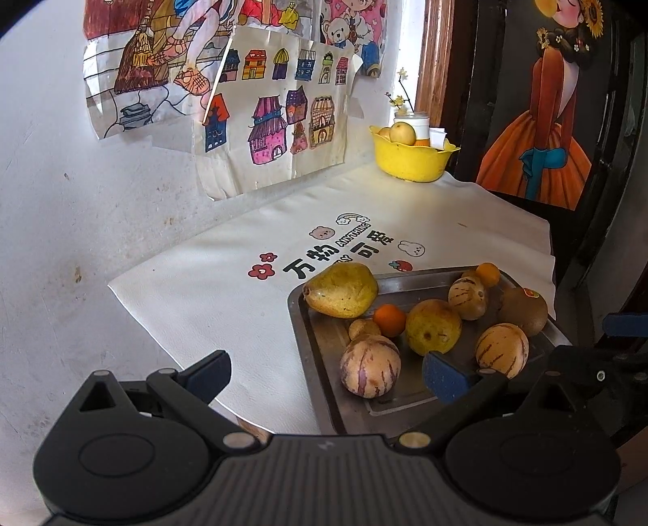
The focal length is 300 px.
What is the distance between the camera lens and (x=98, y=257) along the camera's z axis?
0.29m

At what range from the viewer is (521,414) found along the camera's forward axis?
6.1 cm

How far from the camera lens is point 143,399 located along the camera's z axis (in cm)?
7.9

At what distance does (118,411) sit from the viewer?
60 mm

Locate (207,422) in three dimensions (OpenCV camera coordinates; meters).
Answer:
(-0.030, 0.035, 0.065)

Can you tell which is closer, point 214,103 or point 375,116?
point 214,103

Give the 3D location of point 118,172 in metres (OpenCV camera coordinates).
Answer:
(-0.243, -0.127, 0.272)

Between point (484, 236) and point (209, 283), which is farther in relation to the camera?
point (484, 236)

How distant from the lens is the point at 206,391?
0.11m

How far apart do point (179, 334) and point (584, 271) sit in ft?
6.69

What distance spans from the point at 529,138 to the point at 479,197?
20.38 inches

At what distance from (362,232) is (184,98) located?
1.050 feet

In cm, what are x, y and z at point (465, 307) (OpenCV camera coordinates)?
(14.6, 2.8, 29.3)

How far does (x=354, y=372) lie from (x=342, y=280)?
93 mm

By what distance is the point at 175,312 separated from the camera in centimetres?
29.0

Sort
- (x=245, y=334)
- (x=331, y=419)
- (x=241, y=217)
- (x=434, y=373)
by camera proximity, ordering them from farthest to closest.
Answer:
(x=241, y=217)
(x=245, y=334)
(x=331, y=419)
(x=434, y=373)

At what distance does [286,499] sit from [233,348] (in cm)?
23.8

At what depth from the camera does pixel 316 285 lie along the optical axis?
0.910 ft

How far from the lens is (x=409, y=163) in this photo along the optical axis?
59.9 centimetres

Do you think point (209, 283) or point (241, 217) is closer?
point (209, 283)

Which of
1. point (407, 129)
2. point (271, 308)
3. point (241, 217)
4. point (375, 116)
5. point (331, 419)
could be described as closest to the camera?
point (331, 419)

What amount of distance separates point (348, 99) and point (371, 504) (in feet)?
2.20

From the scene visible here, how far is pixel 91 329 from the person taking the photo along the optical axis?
1.018 feet
